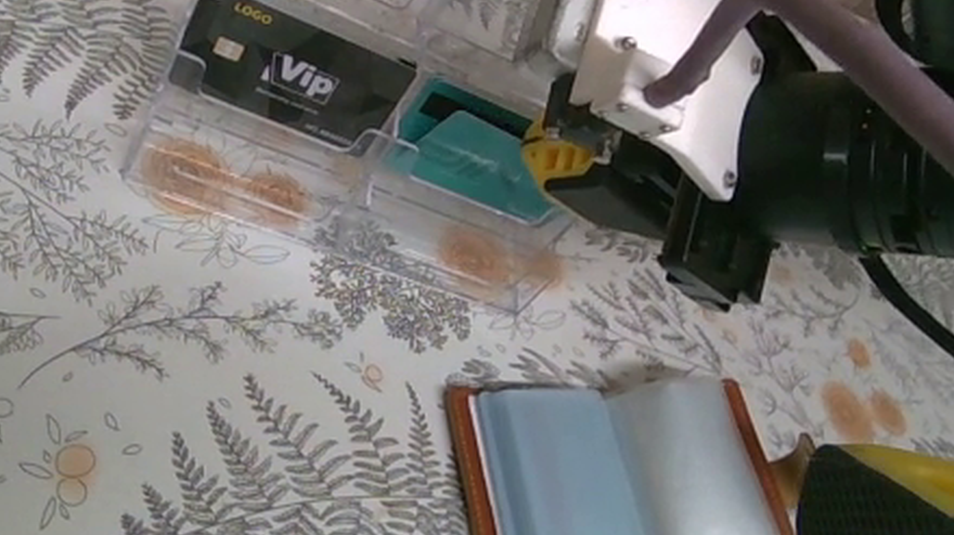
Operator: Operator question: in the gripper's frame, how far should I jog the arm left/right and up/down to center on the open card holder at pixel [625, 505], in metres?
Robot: right 0.107 m, then down 0.214 m
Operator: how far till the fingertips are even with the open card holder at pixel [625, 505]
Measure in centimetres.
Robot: 19.7 cm
